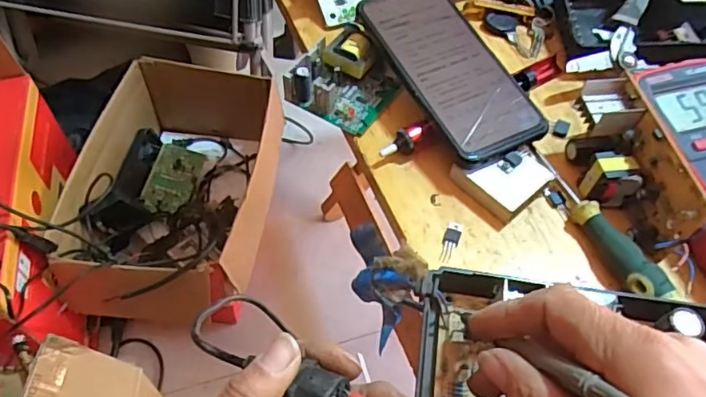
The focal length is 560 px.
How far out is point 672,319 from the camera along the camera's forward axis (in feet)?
0.971

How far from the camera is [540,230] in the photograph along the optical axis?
380 mm

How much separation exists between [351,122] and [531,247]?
0.523ft

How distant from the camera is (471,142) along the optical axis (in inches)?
15.28

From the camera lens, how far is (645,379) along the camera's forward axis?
0.192 metres

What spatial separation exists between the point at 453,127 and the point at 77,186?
65.2cm

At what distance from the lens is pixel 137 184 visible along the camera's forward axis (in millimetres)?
980

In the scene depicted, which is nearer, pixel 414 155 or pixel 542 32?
pixel 414 155

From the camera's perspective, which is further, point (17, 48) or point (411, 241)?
point (17, 48)

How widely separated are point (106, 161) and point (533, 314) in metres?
0.829

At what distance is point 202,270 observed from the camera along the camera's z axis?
74.9 cm

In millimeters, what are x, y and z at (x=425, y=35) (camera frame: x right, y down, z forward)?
(56, -125, 431)

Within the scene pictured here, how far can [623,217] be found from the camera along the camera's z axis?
0.387 m

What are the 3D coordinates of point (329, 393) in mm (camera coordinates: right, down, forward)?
(-11, 89, 254)

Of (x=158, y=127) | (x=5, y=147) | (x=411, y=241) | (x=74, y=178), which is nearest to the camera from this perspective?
(x=411, y=241)

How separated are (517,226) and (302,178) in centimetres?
73.9

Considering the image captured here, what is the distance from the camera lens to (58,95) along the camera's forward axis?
109.1cm

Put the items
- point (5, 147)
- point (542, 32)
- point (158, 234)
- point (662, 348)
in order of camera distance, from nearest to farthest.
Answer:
point (662, 348) < point (542, 32) < point (5, 147) < point (158, 234)

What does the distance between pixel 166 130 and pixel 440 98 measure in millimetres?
797

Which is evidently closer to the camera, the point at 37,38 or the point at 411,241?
the point at 411,241

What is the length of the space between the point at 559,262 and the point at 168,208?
0.763 meters

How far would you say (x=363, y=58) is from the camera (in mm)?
436

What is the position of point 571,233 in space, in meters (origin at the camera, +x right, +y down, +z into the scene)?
(0.149, 0.024, 0.378)
